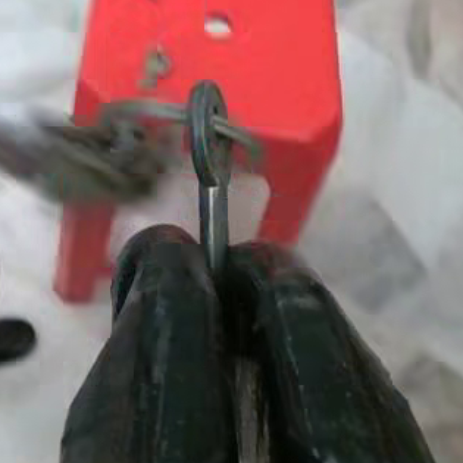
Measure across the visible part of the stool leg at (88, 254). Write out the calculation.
True size ≈ 6.4 cm
Endpoints: (59, 251), (107, 256)
Size in the image = sqrt((107 - 59)^2 + (256 - 251)^2) = 48 px
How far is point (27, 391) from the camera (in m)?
0.819
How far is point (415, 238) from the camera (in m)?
1.012
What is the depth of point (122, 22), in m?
0.586
